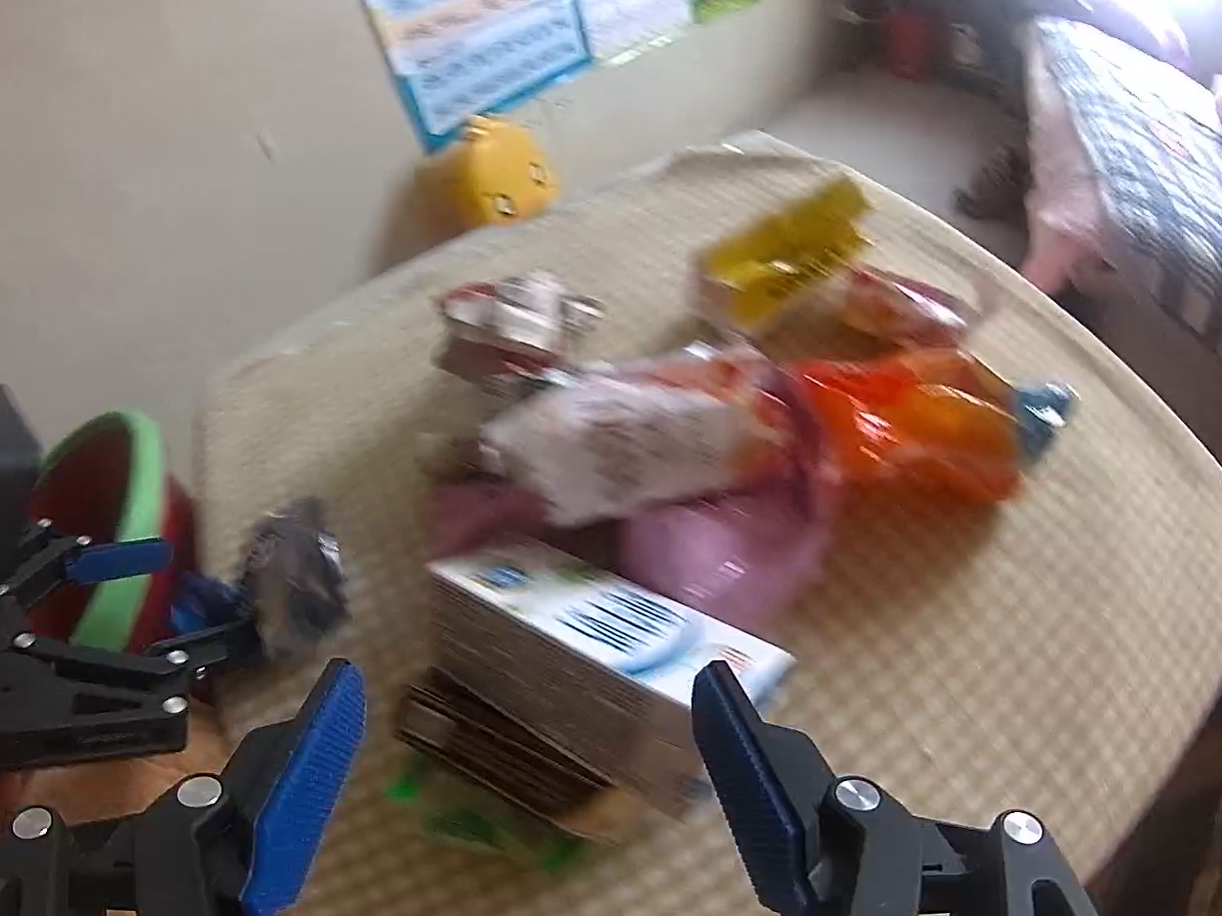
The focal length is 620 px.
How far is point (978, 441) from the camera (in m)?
0.195
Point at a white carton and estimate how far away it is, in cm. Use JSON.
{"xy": [585, 655], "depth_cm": 16.3}
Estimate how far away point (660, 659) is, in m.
0.162
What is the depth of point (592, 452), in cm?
19.7
